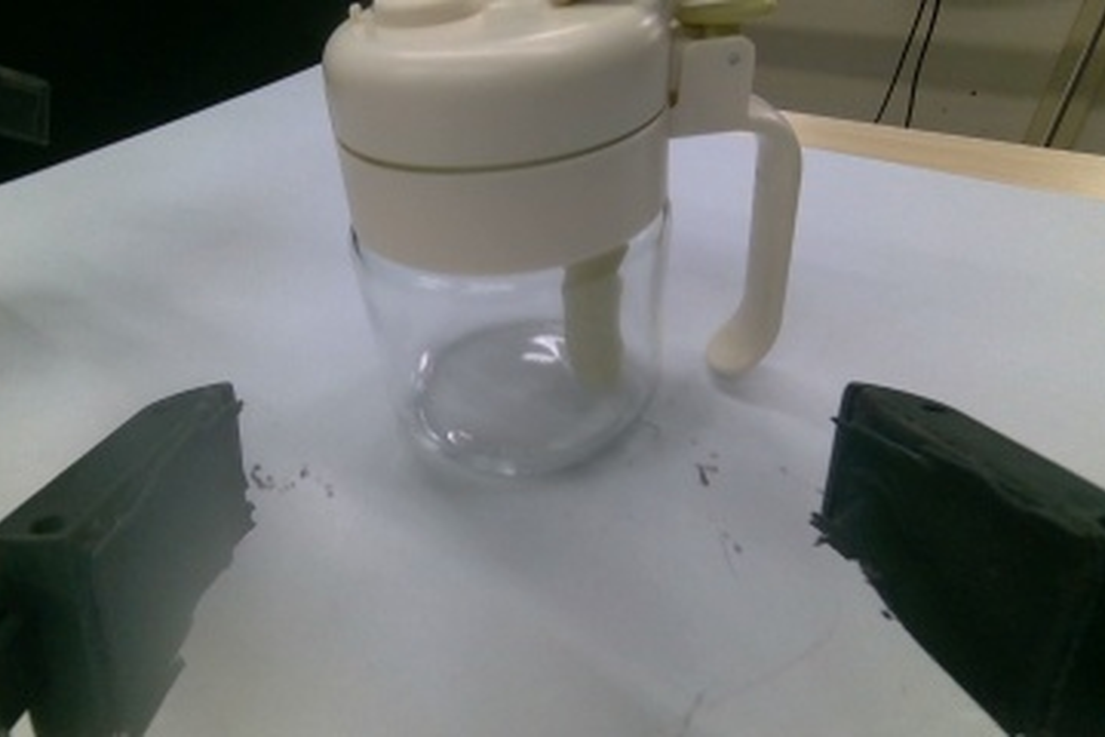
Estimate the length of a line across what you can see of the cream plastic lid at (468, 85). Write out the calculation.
Physical size ≈ 7.2 cm
Edges: (326, 85), (667, 85)
Size in pixels = 667 − 326 = 341 px
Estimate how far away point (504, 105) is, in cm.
12.4
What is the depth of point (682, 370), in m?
0.22
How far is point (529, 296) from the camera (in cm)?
15.0
